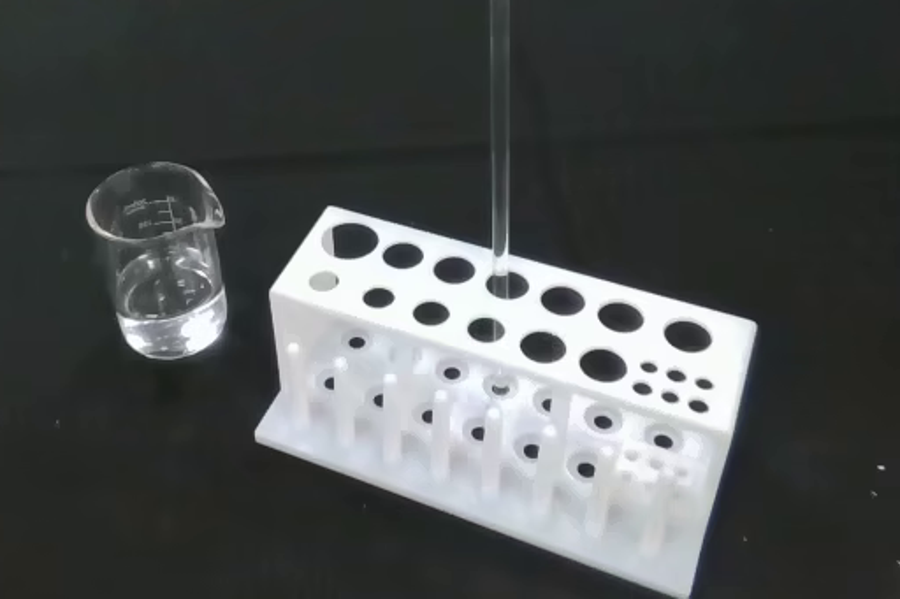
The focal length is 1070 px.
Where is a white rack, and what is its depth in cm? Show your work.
Position in the image: (508, 404)
Edge pixels: (275, 339), (724, 461)
Size in pixels = sqrt((724 - 275)**2 + (461 - 339)**2) = 465 px
Physical size ~ 22.9 cm
Depth = focal length * physical size / size in pixels = 1070 * 22.9 / 465 = 52.7 cm
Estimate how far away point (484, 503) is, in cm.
54.0
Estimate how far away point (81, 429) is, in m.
0.593
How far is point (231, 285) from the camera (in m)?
0.671
